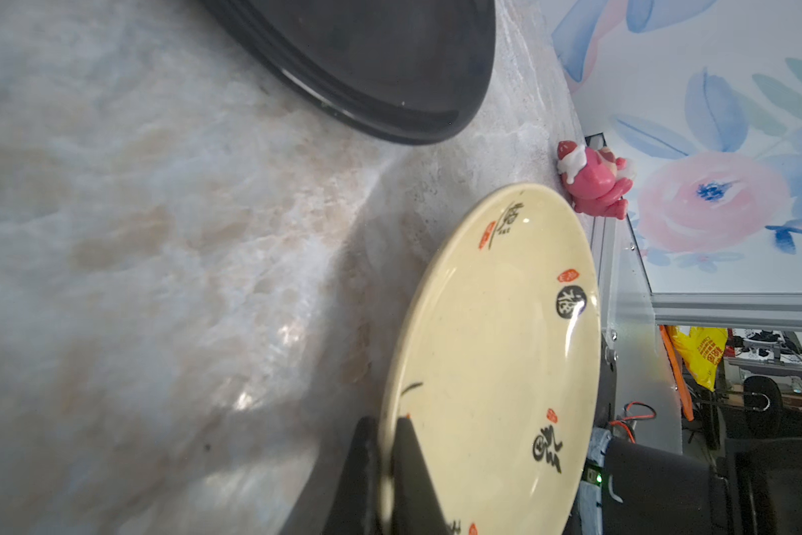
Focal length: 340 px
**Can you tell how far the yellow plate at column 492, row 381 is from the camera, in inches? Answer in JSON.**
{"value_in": 5.9}

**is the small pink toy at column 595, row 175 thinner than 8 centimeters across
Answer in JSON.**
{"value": true}

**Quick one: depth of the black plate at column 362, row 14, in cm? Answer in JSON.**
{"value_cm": 10.4}

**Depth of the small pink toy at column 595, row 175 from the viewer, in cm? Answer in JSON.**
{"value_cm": 23.1}

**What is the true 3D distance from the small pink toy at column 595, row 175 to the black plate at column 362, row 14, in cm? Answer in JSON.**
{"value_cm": 19.8}

